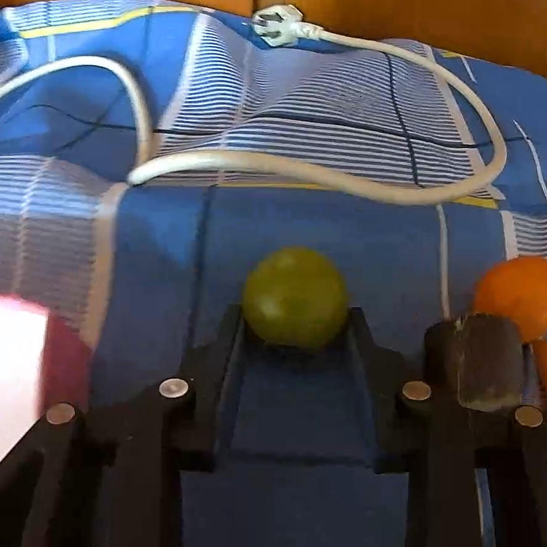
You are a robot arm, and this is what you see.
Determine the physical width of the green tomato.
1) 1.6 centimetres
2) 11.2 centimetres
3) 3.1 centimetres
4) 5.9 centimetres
3) 3.1 centimetres

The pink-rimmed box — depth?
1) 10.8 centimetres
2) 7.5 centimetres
2) 7.5 centimetres

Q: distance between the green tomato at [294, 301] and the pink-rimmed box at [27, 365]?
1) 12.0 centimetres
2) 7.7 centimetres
2) 7.7 centimetres

